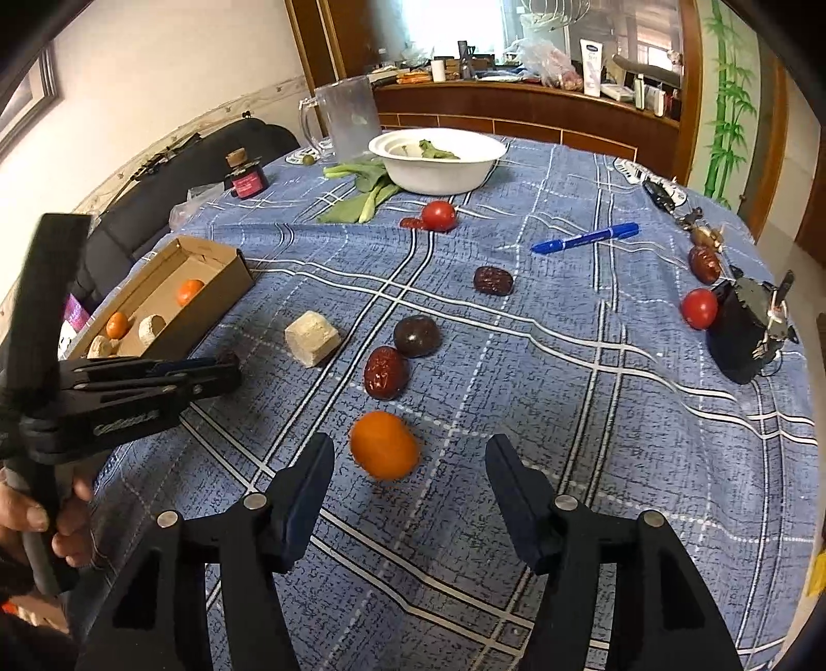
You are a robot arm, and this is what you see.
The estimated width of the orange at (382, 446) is 2.7 centimeters.
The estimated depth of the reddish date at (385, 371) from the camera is 16.8 centimeters.
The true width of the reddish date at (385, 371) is 2.4 centimeters.
